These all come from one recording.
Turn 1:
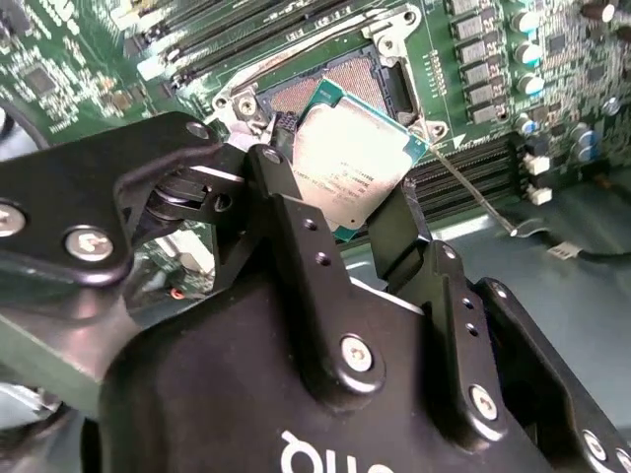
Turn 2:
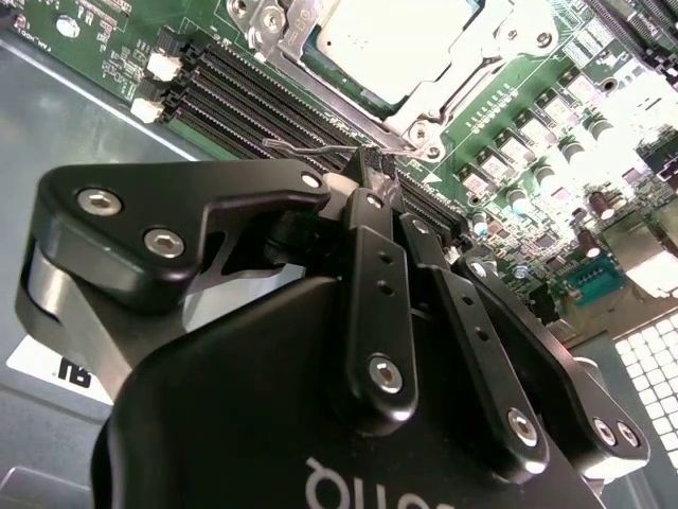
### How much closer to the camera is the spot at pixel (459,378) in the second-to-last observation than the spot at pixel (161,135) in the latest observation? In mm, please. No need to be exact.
112 mm

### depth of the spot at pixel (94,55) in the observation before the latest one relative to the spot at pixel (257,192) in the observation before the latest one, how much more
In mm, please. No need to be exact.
around 76 mm

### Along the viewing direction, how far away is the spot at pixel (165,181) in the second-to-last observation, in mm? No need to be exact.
around 100 mm

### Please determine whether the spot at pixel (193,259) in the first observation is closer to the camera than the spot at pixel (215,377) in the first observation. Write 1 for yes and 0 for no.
0

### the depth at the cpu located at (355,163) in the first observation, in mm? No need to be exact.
around 147 mm

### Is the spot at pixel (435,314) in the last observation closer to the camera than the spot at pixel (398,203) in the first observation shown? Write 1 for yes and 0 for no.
1

